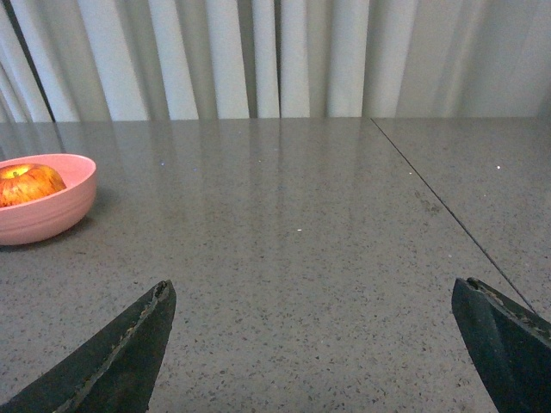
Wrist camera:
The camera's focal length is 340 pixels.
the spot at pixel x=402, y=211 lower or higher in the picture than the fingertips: Higher.
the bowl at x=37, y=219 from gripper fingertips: 29.3 cm.
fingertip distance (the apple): 33.1 cm.
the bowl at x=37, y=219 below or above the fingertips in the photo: Above.
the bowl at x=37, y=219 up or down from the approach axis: Down.
